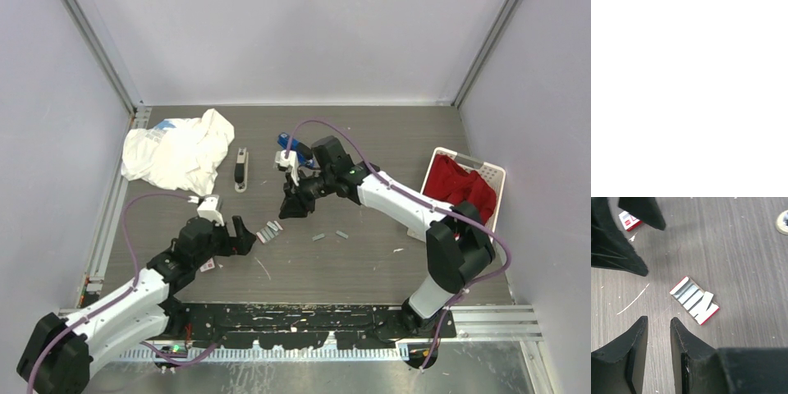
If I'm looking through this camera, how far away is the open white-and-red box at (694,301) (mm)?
roughly 289 millimeters
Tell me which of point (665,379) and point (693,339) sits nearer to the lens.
point (693,339)
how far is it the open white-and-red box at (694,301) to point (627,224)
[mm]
roughly 189 millimeters
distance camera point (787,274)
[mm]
roughly 280 millimeters
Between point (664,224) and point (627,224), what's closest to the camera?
point (664,224)
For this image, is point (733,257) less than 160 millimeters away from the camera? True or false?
false
